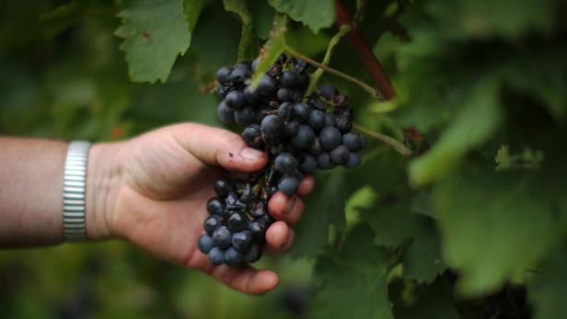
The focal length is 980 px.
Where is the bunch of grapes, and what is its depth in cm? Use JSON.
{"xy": [283, 143], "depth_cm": 57.4}
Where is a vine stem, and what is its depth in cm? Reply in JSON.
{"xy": [332, 71], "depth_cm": 56.2}
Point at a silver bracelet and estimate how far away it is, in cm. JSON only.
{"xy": [75, 191], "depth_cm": 74.8}
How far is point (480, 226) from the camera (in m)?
0.450
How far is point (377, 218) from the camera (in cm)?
66.7
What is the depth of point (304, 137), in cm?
55.7
